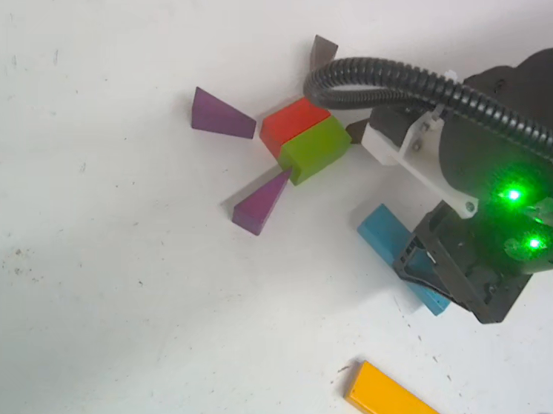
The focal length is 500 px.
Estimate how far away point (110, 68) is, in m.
0.484
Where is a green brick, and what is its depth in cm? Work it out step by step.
Pixel: (323, 141)
Opposite edges: (283, 169), (344, 129)
Apparent size = √((344 − 283)² + (169 − 129)²) = 73 px
True size ≈ 6.6 cm
Depth = focal length × true size ÷ apparent size = 500 × 6.6 ÷ 73 = 45.2 cm
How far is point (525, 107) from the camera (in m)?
0.203
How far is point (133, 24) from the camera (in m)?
0.513
